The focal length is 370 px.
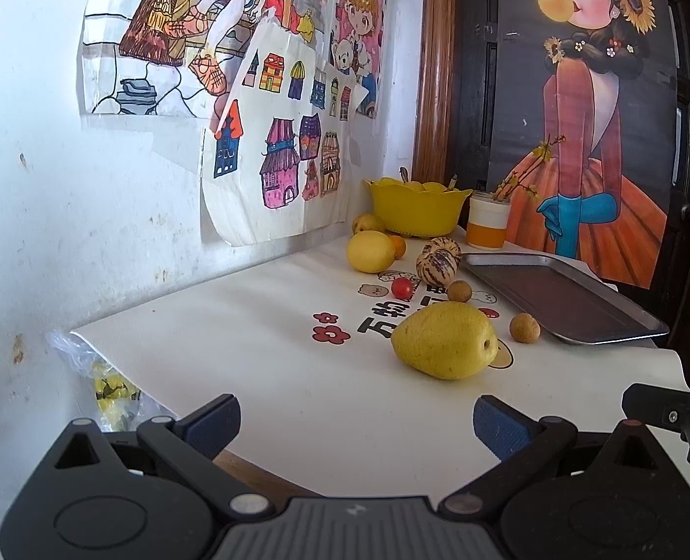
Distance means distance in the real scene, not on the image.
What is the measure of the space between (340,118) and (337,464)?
0.529 meters

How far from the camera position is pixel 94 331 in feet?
0.630

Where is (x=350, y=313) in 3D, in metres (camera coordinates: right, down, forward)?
(0.005, 0.031, 0.338)

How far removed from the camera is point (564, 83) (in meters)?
0.775

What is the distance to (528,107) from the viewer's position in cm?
83.8

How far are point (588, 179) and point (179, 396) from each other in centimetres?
106.9

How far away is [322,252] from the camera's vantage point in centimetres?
51.9

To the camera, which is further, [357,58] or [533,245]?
[533,245]

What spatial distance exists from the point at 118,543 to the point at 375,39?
0.787m

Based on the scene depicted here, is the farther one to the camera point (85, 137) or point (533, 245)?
point (533, 245)

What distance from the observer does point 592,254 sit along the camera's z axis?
884 millimetres

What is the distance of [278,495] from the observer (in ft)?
0.470

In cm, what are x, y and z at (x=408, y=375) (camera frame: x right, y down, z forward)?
(4.4, 6.5, 24.3)

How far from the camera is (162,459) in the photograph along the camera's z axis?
0.068m

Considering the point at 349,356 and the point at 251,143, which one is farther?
the point at 251,143

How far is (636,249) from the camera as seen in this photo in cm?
82.4

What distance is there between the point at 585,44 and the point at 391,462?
1.156m
